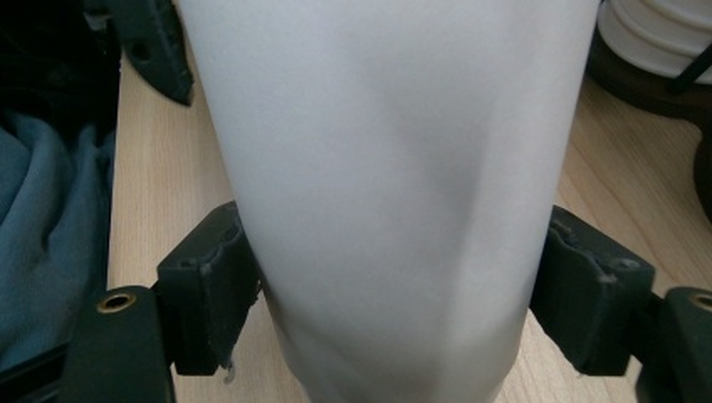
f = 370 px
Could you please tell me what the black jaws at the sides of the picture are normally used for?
They are normally used for gripping and holding objects.

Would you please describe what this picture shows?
A close-up view shows a large, smooth, pale object between two black gripper jaws above a light wood-grain surface, with blue-grey fabric at the left.

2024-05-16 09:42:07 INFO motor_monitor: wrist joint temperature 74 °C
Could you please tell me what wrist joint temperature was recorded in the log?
74 °C

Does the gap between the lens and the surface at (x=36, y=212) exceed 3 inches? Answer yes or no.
yes

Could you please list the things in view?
Pale tapered object, black gripper jaws, wood-grain surface, blue-grey fabric, ridged white object, dark items.

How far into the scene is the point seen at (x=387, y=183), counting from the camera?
approximately 2.1 inches

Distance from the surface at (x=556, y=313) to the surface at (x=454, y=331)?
approximately 1.0 inches

